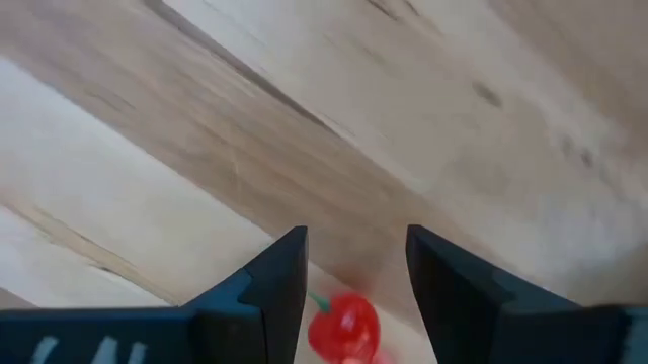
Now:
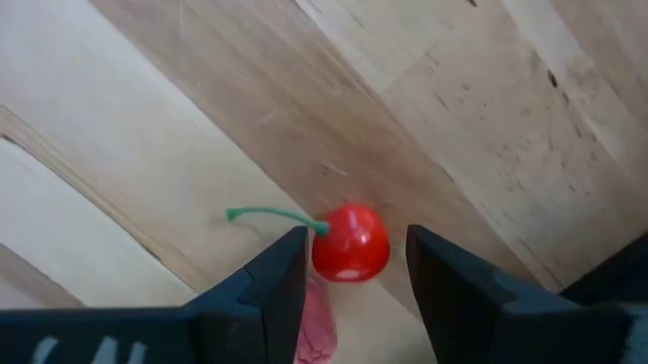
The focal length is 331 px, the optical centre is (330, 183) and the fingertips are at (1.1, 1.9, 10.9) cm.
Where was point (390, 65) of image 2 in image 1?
[424, 169]
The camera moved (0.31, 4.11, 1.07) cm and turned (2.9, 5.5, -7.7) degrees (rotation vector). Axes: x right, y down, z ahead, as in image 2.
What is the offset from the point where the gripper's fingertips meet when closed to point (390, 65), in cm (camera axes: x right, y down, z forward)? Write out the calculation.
Match in image 1: (424, 169)
Lens distortion: small
With the camera's turn undone = (424, 169) rotated by (-2.9, -5.5, 7.7) degrees = (390, 196)
Disparity in y = 196 - 65 = 131 px
Pixels from centre = 196 - 183 = 13 px
Depth = (focal length * move down - pixels from centre * move ahead) / disparity = (331 * 4.11 - 13 * 1.07) / 131 = (1360.41 - 13.91) / 131 = 1346.5 / 131 = 10.3 cm
Right of the camera = (x - centre x) * depth / focal length = (390 - 330) * 10.3 / 331 = 1.9 cm
Down from the camera = (y - centre y) * depth / focal length = (65 - 183) * 10.3 / 331 = -3.7 cm
Offset = (right, down, depth) - fingertips = (1.9, -3.7, 10.3) - (1.1, 1.9, 10.9) = (0.8, -5.6, -0.6) cm
Between the fingers? no
